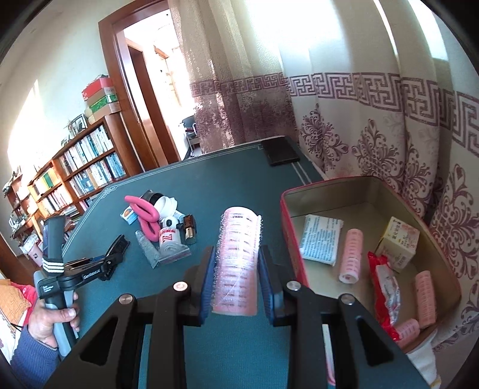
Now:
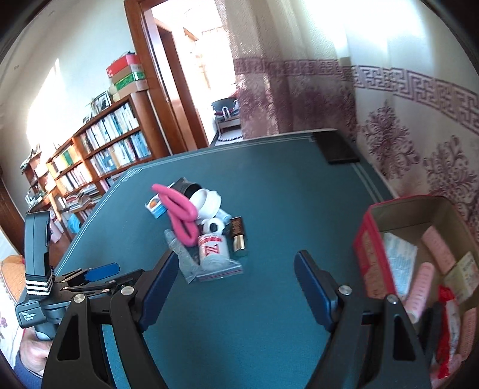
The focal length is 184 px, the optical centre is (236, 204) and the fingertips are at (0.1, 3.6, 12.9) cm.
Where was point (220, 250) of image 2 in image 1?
[173, 238]
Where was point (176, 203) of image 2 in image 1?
[143, 209]
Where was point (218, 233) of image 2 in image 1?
[172, 226]
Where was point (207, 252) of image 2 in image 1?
[163, 240]
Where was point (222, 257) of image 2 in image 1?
[175, 243]
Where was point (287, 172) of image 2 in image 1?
[234, 177]
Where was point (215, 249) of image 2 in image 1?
[169, 237]
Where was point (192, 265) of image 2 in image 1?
[155, 254]
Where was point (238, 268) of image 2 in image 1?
[187, 251]
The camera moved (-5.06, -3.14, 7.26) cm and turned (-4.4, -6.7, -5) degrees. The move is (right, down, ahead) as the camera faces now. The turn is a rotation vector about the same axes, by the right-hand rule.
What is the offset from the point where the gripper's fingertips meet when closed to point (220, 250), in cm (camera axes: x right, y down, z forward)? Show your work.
Same point in image 1: (173, 238)
Lens distortion: small
With the camera's turn undone = (173, 238) rotated by (4.4, 6.7, 5) degrees = (195, 218)
Parallax in y = 218 − 250 = -32 px
Pixels from centre = 218 − 204 = 14 px
Depth = (focal length × move down − pixels from centre × move ahead) ÷ parallax = (184 × (-3.14) − 14 × 7.26) ÷ (-32) = (-577.76 − 101.64) ÷ (-32) = -679.4 ÷ (-32) = 21.2 cm
Right of the camera = (x − centre x) × depth ÷ focal length = (220 − 236) × 21.2 ÷ 184 = -1.8 cm
Down from the camera = (y − centre y) × depth ÷ focal length = (250 − 204) × 21.2 ÷ 184 = 5.3 cm
From the fingertips = (right, down, depth) − fingertips = (-1.8, 5.3, 21.2) − (0.1, 3.6, 12.9) = (-1.9, 1.7, 8.3) cm
If I closed now, would that point be between the fingertips? no
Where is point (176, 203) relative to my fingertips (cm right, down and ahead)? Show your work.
Same point in image 1: (143, 209)
Lens distortion: small
With the camera's turn undone = (143, 209) rotated by (4.4, 6.7, 5) degrees = (169, 188)
Parallax in y = 188 − 203 = -15 px
Pixels from centre = 188 − 204 = -16 px
Depth = (focal length × move down − pixels from centre × move ahead) ÷ parallax = (184 × (-3.14) − (-16) × 7.26) ÷ (-15) = (-577.76 − (-116.16)) ÷ (-15) = -461.6 ÷ (-15) = 30.8 cm
Right of the camera ≈ -10.3 cm
Down from the camera ≈ -0.1 cm
From the fingertips = (right, down, depth) − fingertips = (-10.3, -0.1, 30.8) − (0.1, 3.6, 12.9) = (-10.4, -3.7, 17.9) cm
If I closed now, would that point be between the fingertips? no
